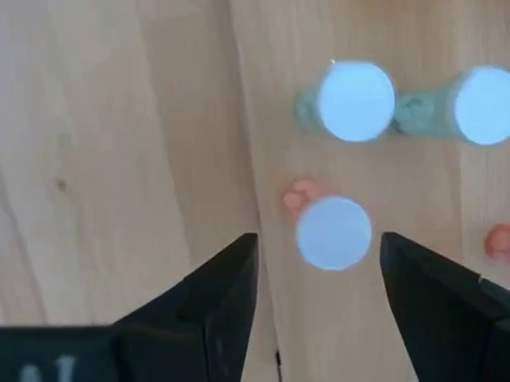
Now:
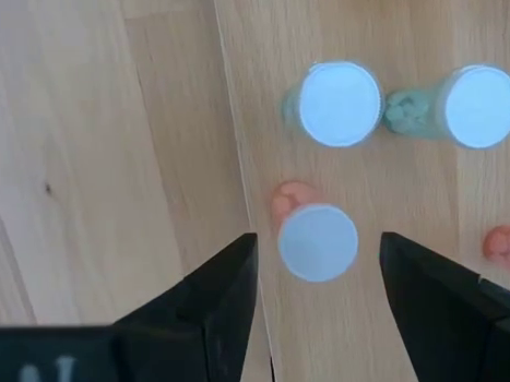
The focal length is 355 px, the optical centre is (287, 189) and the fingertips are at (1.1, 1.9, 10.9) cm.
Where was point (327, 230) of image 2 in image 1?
[342, 221]
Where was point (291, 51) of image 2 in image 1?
[304, 53]
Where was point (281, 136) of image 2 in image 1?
[293, 136]
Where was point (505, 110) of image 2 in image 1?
out of view
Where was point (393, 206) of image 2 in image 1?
[400, 203]
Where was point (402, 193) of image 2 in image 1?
[408, 191]
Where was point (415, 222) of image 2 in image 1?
[421, 218]
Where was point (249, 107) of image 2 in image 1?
[263, 107]
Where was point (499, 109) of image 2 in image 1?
[507, 107]
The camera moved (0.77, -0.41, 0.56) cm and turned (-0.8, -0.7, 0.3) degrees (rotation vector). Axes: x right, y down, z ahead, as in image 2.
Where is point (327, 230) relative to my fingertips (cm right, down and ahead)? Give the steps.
Match in image 1: (342, 221)
Lens distortion: small
Without the rotation = (342, 221) rotated by (0.8, 0.7, -0.3) degrees = (347, 216)
Disparity in x = 347 - 327 = 20 px
Pixels from centre = 347 - 287 = 60 px
Depth = (focal length × move right - pixels from centre × move ahead) / disparity = (355 × 0.77 - 60 × 0.56) / 20 = (273.35 - 33.6) / 20 = 239.75 / 20 = 12.0 cm
Right of the camera = (x - centre x) × depth / focal length = (327 - 287) × 12.0 / 355 = 1.4 cm
Down from the camera = (y - centre y) × depth / focal length = (230 - 189) × 12.0 / 355 = 1.4 cm
From the fingertips = (right, down, depth) - fingertips = (1.4, 1.4, 12.0) - (1.1, 1.9, 10.9) = (0.3, -0.5, 1.1) cm
Between the fingers? maybe
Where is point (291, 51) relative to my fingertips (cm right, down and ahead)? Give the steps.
Match in image 1: (304, 53)
Lens distortion: small
Without the rotation = (304, 53) rotated by (0.8, 0.7, -0.3) degrees = (308, 47)
Disparity in x = 308 - 291 = 17 px
Pixels from centre = 308 - 287 = 21 px
Depth = (focal length × move right - pixels from centre × move ahead) / disparity = (355 × 0.77 - 21 × 0.56) / 17 = (273.35 - 11.76) / 17 = 261.59 / 17 = 15.4 cm
Right of the camera = (x - centre x) × depth / focal length = (291 - 287) × 15.4 / 355 = 0.2 cm
Down from the camera = (y - centre y) × depth / focal length = (51 - 189) × 15.4 / 355 = -6.0 cm
From the fingertips = (right, down, depth) - fingertips = (0.2, -6.0, 15.4) - (1.1, 1.9, 10.9) = (-0.9, -7.9, 4.5) cm
Between the fingers? no
